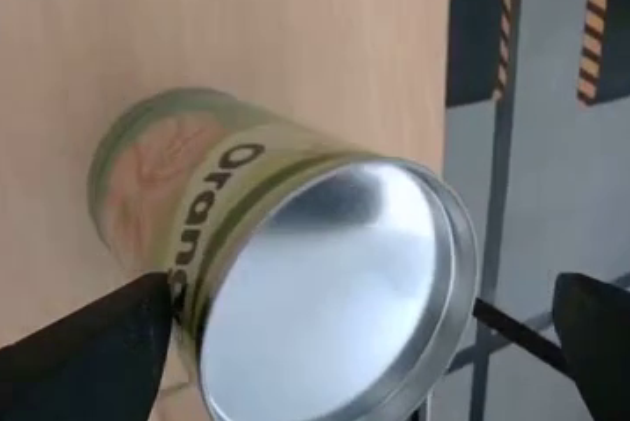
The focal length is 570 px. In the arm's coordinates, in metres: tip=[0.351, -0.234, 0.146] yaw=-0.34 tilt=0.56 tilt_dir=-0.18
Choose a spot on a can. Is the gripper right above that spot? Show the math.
Can: pixel (305, 233)
Where the gripper would land: (329, 265)
Offset right in the image ≈ -0.006 m
Offset up in the image ≈ 0.008 m
Image right, in the arm's axes = (cos(yaw), sin(yaw)) = (cos(-0.34), sin(-0.34)) = (0.943, -0.333)
Image up, in the arm's axes = (-sin(yaw), cos(yaw)) = (0.333, 0.943)
Move = offset right × image right + offset up × image up = -0.006 × (0.943, -0.333) + 0.008 × (0.333, 0.943) = (-0.003, 0.010) m
Goal = tip + move = (0.351, -0.234) + (-0.003, 0.010) = (0.348, -0.224) m
Length of the move = √((-0.003)² + 0.010²) = 0.010 m
Lined up (within 0.02 m)? 0.010 < 0.02, so yes
